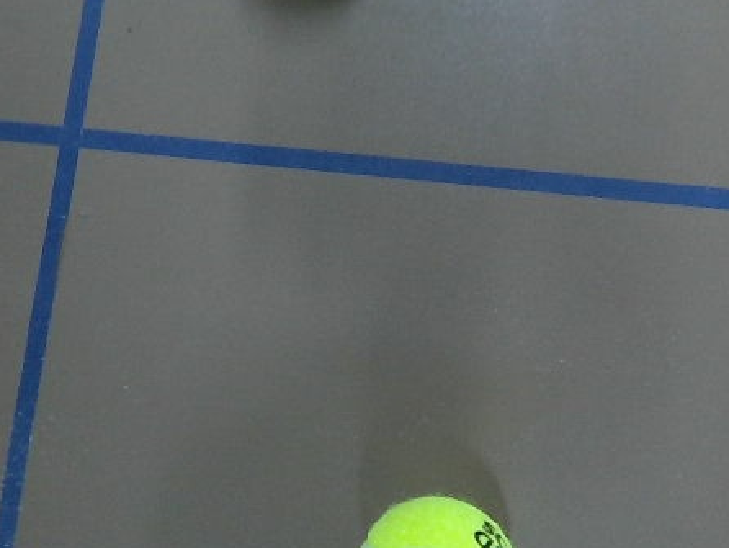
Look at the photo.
Input: For this image, determine the depth of pixel 525,84. Answer in millimeters. Just the number.
Output: 334
Input: What depth does the camera see pixel 728,267 at? Answer in millimeters. Just the number.
Output: 321
Input: please estimate depth for pixel 402,100
Answer in millimeters. Just the number.
Output: 338
